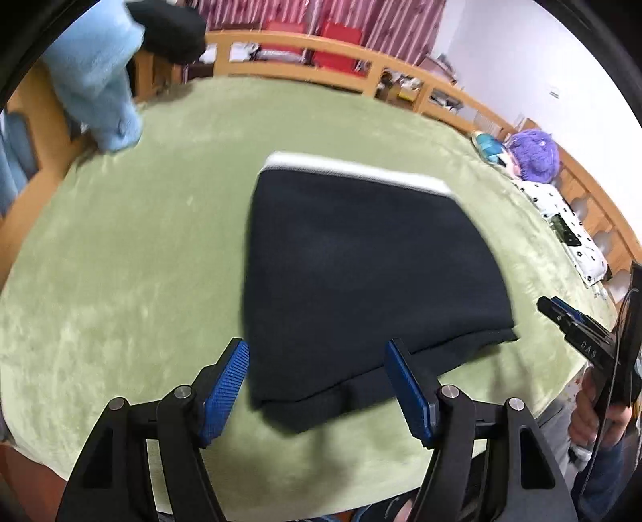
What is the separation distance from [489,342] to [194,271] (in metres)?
0.327

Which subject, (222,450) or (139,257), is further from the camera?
(139,257)

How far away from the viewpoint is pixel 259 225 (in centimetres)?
24.5

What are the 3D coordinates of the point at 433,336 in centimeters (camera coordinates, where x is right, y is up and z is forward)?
(10.1, -4.9, 19.4)

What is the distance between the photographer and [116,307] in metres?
0.190

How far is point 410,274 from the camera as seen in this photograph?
0.243 metres

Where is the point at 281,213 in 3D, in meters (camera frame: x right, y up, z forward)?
(-0.038, 0.072, 0.256)

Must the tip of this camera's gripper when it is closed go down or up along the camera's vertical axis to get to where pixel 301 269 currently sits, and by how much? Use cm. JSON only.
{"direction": "up", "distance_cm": 4.4}

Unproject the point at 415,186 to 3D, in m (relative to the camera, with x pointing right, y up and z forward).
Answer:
(0.143, 0.135, 0.321)

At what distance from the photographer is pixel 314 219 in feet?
0.852

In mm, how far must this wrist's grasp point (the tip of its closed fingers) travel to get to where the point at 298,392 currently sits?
48

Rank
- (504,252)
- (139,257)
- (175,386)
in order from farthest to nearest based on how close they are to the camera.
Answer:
(504,252), (139,257), (175,386)

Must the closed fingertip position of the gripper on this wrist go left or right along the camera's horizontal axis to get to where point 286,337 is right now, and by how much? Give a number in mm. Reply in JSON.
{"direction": "left", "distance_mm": 23}

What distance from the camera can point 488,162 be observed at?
2.919 feet

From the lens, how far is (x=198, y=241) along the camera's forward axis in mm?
265

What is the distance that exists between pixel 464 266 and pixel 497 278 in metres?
0.069

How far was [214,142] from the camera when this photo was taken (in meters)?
0.417

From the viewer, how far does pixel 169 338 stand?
0.632ft

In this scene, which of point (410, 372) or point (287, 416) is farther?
point (287, 416)

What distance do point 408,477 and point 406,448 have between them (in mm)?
33

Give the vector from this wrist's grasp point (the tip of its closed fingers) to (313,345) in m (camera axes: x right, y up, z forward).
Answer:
(-0.003, -0.013, 0.046)

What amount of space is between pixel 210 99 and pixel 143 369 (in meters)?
0.818

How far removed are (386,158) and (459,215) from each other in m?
0.289

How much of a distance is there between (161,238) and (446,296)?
1.093ft

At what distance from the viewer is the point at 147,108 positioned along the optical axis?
1.705 feet

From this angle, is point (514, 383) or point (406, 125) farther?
point (406, 125)

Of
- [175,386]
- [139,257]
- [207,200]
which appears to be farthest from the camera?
[207,200]
